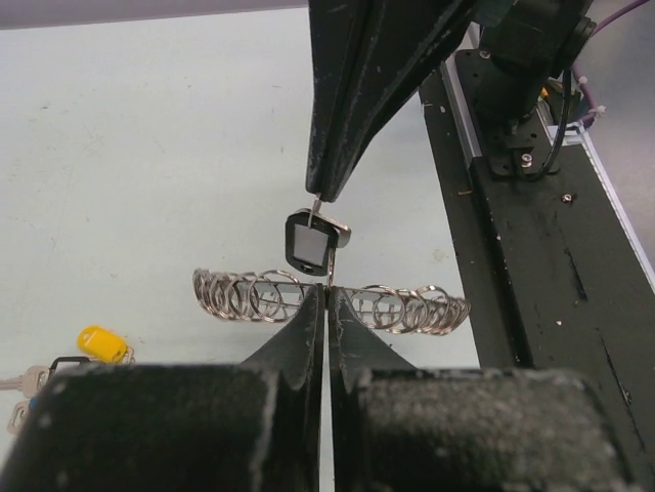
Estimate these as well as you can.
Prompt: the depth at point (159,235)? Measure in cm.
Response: Roughly 39.5 cm.

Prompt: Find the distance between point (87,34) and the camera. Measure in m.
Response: Roughly 0.561 m.

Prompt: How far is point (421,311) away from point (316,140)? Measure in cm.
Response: Roughly 8.9 cm.

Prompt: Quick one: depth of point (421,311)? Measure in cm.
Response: Roughly 17.4 cm.

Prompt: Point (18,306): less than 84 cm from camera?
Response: Yes.

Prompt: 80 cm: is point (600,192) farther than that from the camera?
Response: No.

